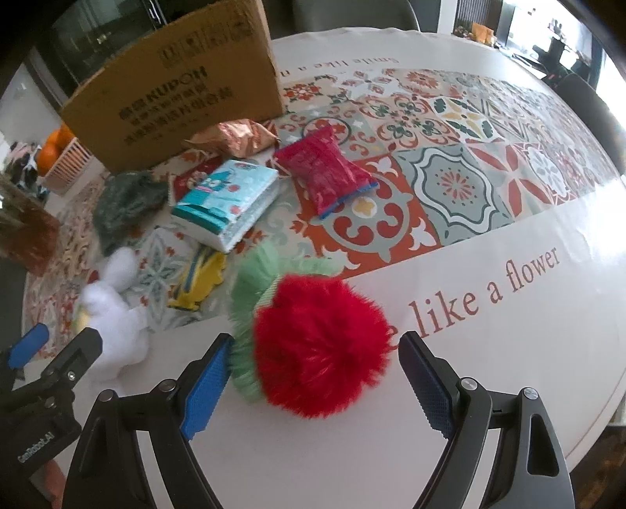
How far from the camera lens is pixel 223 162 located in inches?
7.90

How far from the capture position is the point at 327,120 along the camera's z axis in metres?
0.222

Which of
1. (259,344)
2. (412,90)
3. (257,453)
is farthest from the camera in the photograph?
(412,90)

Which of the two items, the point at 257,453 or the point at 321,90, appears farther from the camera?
the point at 321,90

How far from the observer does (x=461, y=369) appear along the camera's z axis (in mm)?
135

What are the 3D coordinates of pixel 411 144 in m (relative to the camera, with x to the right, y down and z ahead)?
(0.093, -0.123, 0.200)

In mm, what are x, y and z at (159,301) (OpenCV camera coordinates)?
(-134, 27, 172)

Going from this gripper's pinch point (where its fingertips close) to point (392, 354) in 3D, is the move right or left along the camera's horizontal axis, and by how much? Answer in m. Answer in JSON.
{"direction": "right", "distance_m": 0.048}

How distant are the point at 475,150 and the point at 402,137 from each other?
87mm

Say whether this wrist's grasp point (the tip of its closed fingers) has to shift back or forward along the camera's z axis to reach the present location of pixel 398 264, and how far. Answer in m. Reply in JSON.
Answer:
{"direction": "forward", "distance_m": 0.035}

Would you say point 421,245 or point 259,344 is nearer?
point 259,344

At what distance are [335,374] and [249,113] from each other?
25.5 cm

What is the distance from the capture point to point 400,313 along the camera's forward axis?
153mm

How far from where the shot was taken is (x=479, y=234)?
0.165 metres

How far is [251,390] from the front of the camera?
101 mm

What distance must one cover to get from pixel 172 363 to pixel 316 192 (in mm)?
174

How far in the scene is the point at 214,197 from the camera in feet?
0.496

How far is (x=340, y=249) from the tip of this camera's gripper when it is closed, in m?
0.068

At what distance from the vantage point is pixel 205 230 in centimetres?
14.3

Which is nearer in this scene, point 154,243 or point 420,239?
point 420,239

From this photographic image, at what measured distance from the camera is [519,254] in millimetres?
155

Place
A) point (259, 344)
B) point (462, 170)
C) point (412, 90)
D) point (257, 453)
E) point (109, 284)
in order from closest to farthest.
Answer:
point (259, 344)
point (257, 453)
point (109, 284)
point (462, 170)
point (412, 90)

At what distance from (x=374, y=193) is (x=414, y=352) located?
13.2cm

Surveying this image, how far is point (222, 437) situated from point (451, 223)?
0.240m

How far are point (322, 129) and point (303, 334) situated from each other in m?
0.180

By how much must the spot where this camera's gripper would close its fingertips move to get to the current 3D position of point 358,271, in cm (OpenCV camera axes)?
(2.8, -3.5, 3.6)

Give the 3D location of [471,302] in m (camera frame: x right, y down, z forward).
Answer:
(0.113, 0.024, 0.149)
